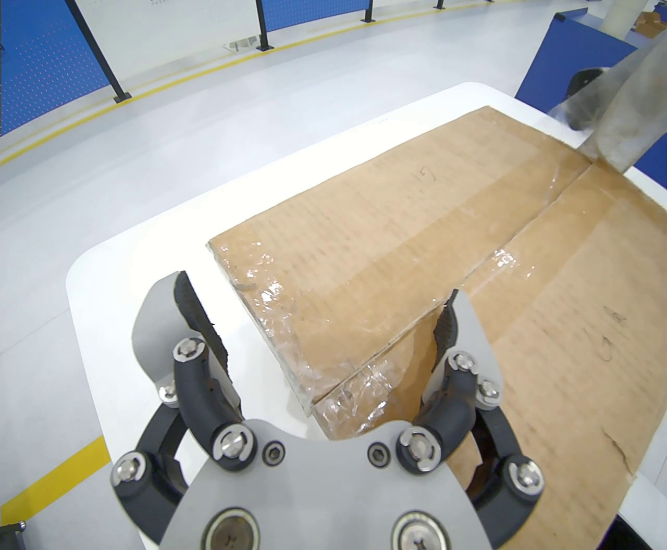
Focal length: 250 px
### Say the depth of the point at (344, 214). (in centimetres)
I'd say 17 centimetres.

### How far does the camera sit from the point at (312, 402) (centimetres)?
Looks like 11 centimetres.

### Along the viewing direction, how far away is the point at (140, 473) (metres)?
I'd estimate 0.06 metres.

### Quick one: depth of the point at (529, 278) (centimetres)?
Around 15 centimetres.

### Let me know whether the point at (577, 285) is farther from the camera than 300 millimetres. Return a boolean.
False

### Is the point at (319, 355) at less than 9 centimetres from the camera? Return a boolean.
False

